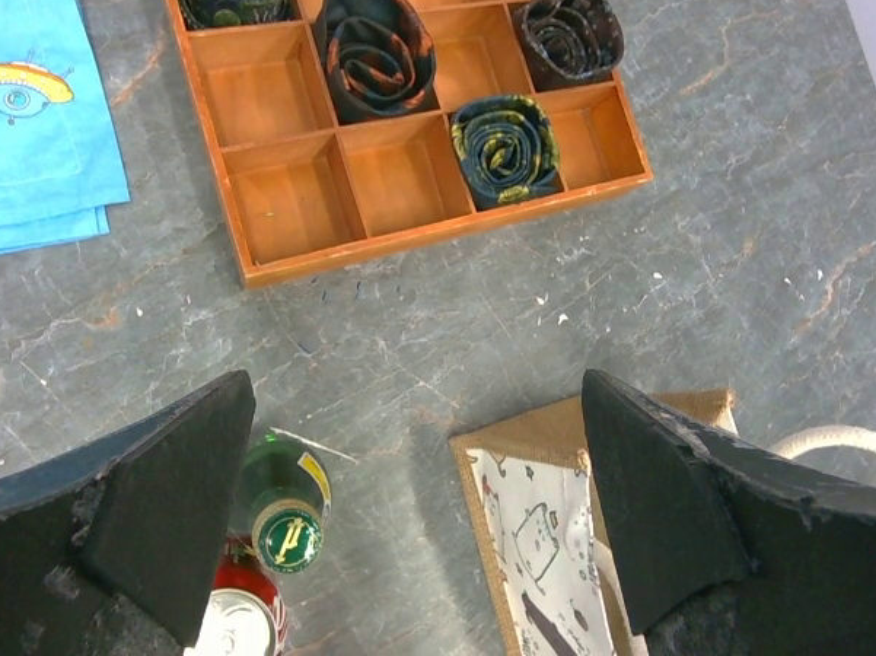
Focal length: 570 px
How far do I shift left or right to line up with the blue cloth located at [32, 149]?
left 26.0 centimetres
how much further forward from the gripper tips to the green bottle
1.5 centimetres
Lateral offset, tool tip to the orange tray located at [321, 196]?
left 7.4 centimetres
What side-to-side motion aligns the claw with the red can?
left 8.5 centimetres
